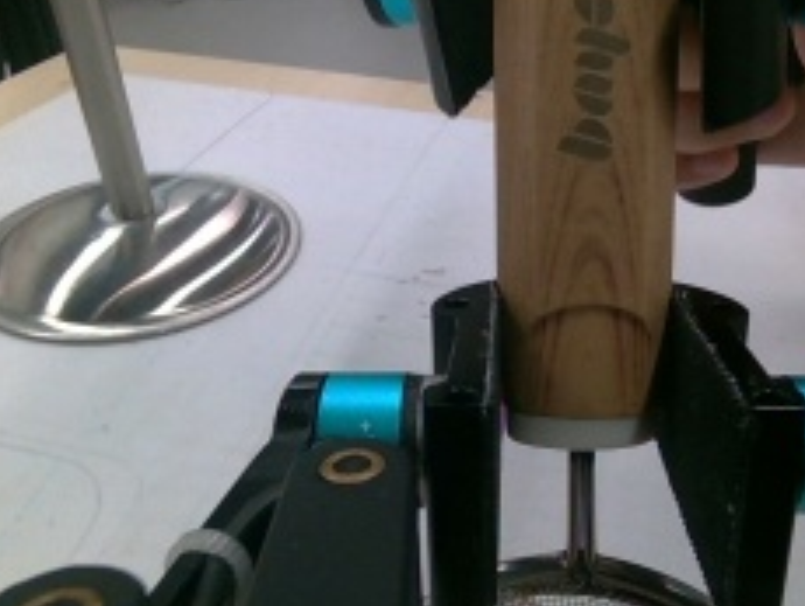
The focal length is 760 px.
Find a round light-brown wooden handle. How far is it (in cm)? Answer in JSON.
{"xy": [582, 155], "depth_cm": 9.6}
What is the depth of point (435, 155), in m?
0.467
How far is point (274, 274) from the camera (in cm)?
34.9
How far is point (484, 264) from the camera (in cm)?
37.3
